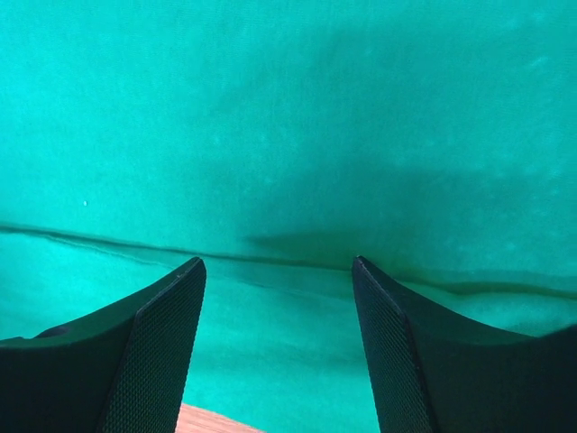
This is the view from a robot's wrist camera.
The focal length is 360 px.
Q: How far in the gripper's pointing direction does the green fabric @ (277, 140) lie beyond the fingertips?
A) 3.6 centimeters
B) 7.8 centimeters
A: A)
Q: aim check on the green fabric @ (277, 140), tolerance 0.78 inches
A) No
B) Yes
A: A)
